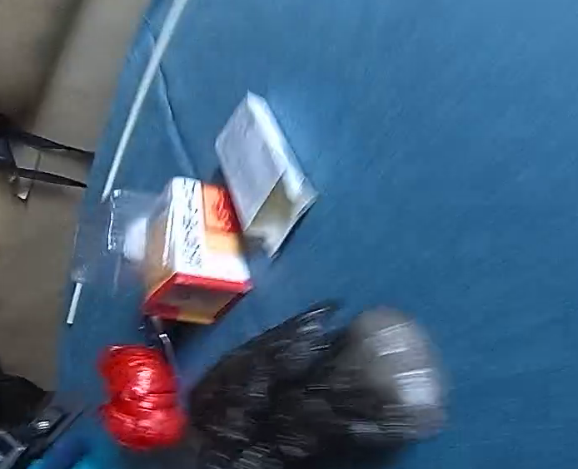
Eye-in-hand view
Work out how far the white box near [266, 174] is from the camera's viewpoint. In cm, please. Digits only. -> 31.1
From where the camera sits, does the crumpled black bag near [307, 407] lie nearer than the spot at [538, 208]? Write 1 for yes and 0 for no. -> 0
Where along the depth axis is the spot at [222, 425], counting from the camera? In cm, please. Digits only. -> 25.4
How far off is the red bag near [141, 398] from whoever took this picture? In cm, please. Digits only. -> 33.7
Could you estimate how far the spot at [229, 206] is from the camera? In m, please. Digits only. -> 0.361
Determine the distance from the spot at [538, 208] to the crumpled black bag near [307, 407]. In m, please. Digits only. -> 0.130
